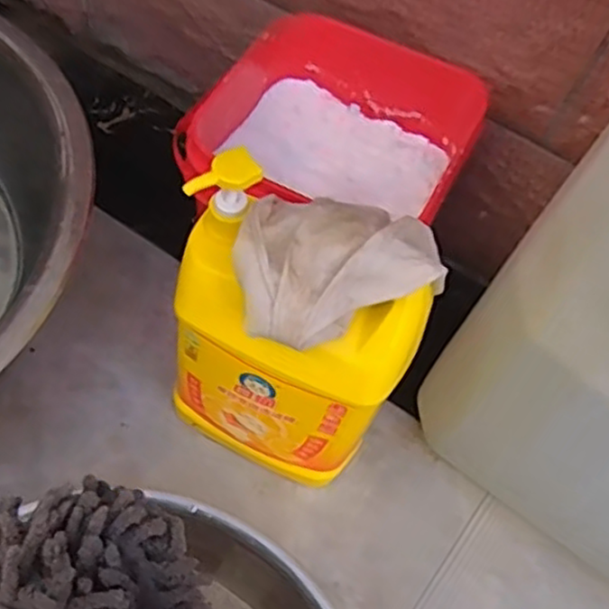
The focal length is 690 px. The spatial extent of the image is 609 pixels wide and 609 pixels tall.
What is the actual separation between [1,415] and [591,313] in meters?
0.534

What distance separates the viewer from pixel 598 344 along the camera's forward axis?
19.25 inches

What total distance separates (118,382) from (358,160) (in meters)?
0.343

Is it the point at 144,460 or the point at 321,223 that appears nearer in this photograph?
the point at 321,223

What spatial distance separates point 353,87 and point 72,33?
0.461 meters

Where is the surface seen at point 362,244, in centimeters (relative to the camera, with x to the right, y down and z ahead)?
(3.4, -3.7, 48.6)

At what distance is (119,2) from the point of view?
35.37 inches

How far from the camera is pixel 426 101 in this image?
0.750 m

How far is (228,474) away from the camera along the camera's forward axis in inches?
27.10

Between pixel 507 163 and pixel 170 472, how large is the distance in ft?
1.497

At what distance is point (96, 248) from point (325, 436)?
1.217 ft

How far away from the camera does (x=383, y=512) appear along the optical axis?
0.702 m

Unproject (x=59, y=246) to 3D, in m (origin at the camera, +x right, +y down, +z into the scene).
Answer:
(-0.213, -0.049, 0.584)

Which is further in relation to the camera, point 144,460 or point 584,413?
point 144,460

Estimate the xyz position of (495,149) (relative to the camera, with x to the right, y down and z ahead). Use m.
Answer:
(0.181, -0.147, 0.770)

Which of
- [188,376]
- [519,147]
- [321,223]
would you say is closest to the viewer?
[321,223]

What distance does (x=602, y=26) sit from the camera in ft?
2.104

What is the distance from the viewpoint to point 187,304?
21.35 inches

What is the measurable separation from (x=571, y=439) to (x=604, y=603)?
23.0cm

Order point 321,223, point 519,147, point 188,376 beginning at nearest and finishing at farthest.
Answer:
point 321,223 → point 188,376 → point 519,147

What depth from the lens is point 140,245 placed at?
2.632 ft

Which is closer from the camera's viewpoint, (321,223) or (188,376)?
(321,223)

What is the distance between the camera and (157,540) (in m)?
0.271
